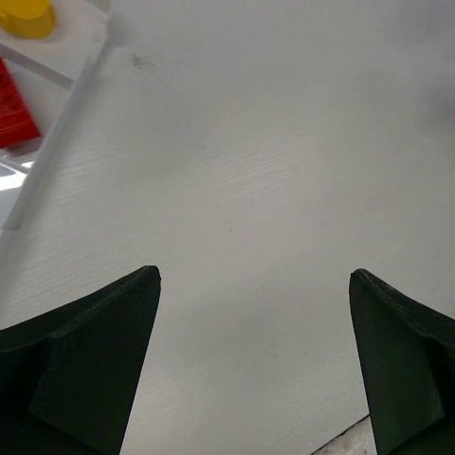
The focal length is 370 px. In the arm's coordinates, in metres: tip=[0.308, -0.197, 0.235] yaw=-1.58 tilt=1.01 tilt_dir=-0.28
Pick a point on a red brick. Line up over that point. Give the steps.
Red brick: pixel (2, 102)
Going straight down, the gripper lands at: (167, 265)
Gap right in the picture ≈ -0.127 m
Gap up in the picture ≈ 0.118 m
Picture right, in the arm's axes = (cos(yaw), sin(yaw)) = (cos(-1.58), sin(-1.58)) = (-0.009, -1.000)
Picture up, in the arm's axes = (-sin(yaw), cos(yaw)) = (1.000, -0.009)
Move = gap right × picture right + gap up × picture up = -0.127 × (-0.009, -1.000) + 0.118 × (1.000, -0.009) = (0.119, 0.126) m
New position = tip + move = (0.308, -0.197) + (0.119, 0.126) = (0.427, -0.071) m
Distance to move = √(0.119² + 0.126²) = 0.173 m
Lined up to begin with (within 0.02 m)? 0.173 ≥ 0.02, so no
